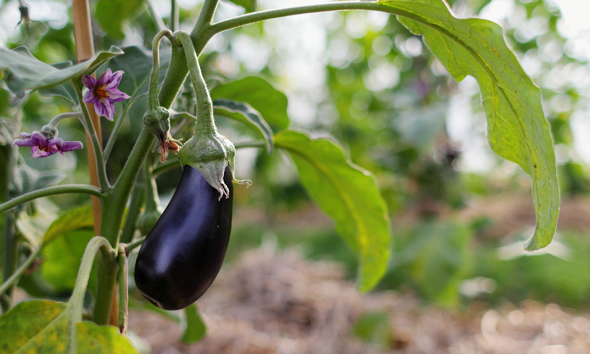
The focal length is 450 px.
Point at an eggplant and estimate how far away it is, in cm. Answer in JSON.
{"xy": [185, 243], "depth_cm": 31.3}
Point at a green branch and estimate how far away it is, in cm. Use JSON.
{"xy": [94, 141], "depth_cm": 36.6}
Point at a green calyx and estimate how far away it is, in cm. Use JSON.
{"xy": [205, 131], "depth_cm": 32.1}
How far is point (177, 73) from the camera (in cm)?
35.2
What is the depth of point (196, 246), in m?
0.315
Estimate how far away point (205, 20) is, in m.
0.360
